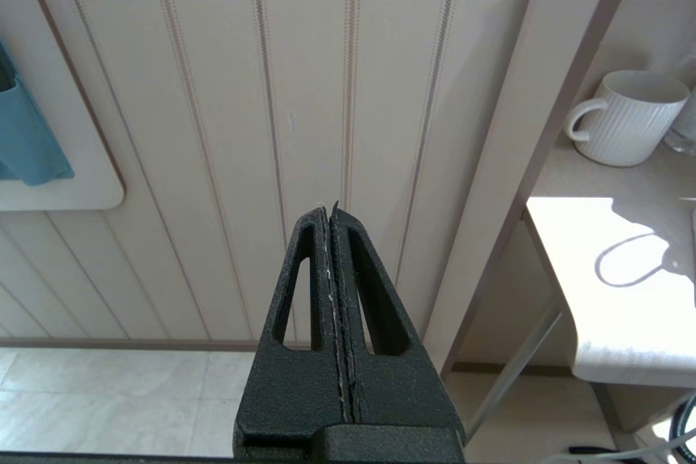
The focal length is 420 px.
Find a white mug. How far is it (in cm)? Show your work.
Position in the image: (635, 105)
Endpoints: (595, 93), (661, 138)
Size in pixels = sqrt((661 - 595)**2 + (138 - 93)**2) = 80 px
Real size ~ 9.0 cm
Distance = focal length * real size / size in pixels = 420 * 9.0 / 80 = 47.2 cm
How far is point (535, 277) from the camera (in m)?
0.804
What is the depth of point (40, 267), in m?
0.880
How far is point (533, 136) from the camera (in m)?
0.428
